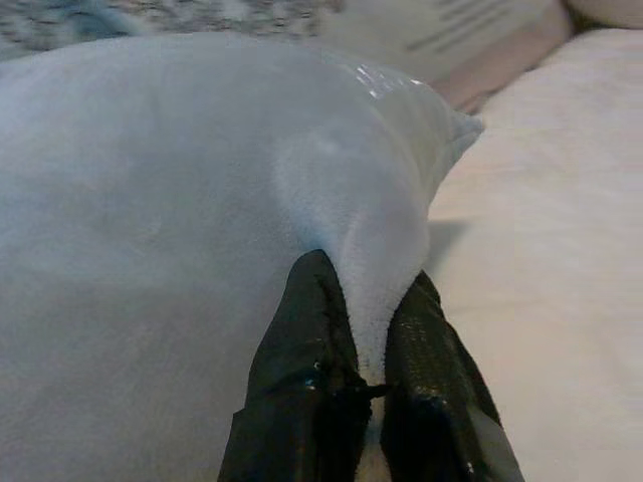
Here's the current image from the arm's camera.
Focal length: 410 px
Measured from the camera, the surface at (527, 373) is 10.9 in away.
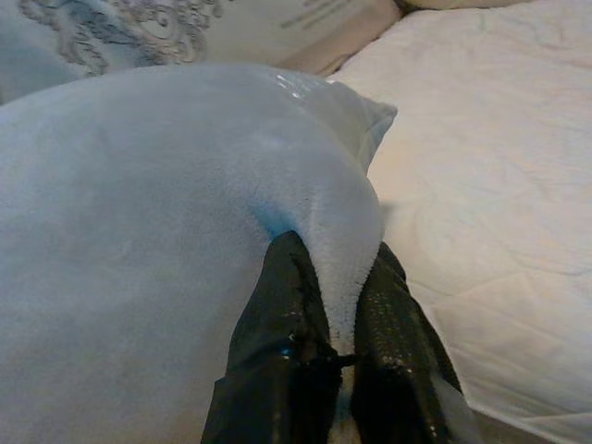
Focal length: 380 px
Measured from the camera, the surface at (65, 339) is 3.8 in away.
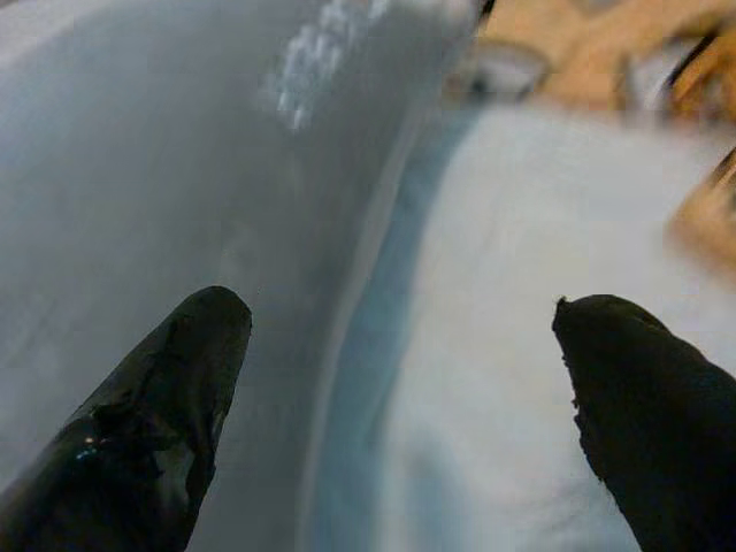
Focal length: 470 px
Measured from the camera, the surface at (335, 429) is 9.5 in away.
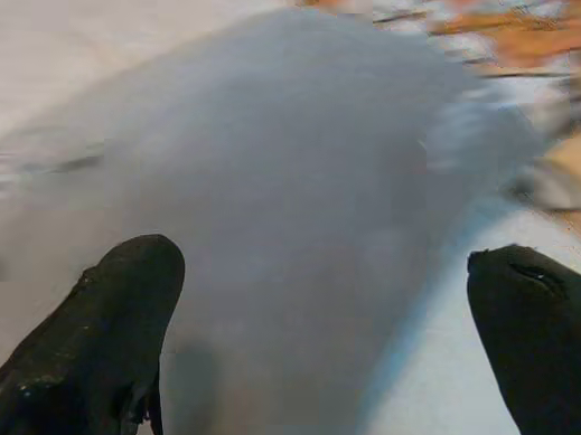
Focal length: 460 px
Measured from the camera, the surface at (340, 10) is 27.3 in away.
